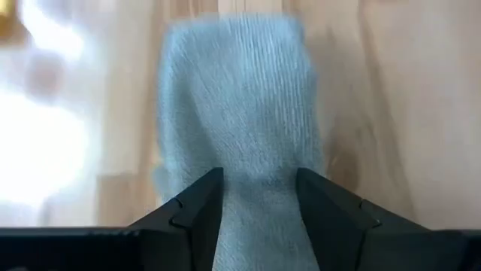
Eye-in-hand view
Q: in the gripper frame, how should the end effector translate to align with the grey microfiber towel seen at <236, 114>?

13 mm left and 25 mm up

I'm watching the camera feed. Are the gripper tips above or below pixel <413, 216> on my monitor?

above

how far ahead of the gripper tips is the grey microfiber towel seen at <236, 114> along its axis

about 22 mm

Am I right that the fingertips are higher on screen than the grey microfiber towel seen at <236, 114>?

no

